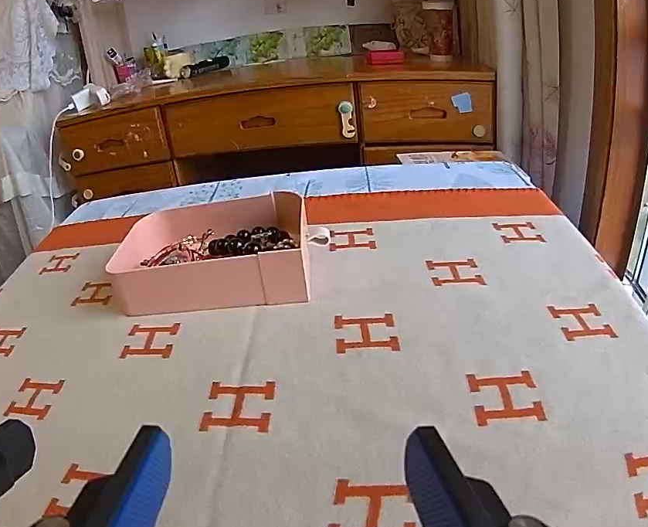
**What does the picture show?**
A pink container holding beaded jewelry sits on a cream cloth with orange H patterns, with a gripper's jaws in front and a wooden desk with drawers behind.

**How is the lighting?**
Bright and fairly even

**Tell me the distance from the viewpoint to the pink tray near [201, 287]. Give it in cm. Reply in plain English.**
Somewhere near 38.3 cm.

**In terms of distance to the camera, which is greater: pixel [552, 287] or pixel [199, 447]? Reply in plain English.**
That's pixel [552, 287].

